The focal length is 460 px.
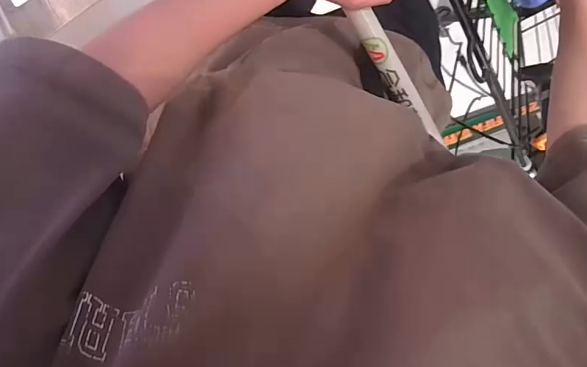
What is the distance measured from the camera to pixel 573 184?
11.99 inches

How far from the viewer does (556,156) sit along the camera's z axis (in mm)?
339

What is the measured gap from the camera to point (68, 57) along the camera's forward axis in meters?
0.235

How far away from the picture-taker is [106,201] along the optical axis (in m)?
0.237

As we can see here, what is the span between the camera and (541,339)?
0.657ft
